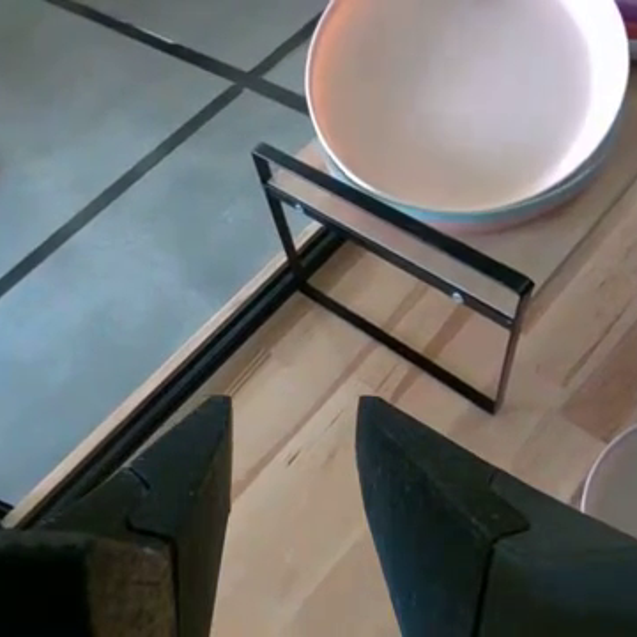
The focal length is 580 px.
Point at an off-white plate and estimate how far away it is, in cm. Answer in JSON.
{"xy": [464, 89], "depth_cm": 39.2}
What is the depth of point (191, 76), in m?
2.326
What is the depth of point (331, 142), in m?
0.364
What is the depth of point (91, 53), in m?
2.604
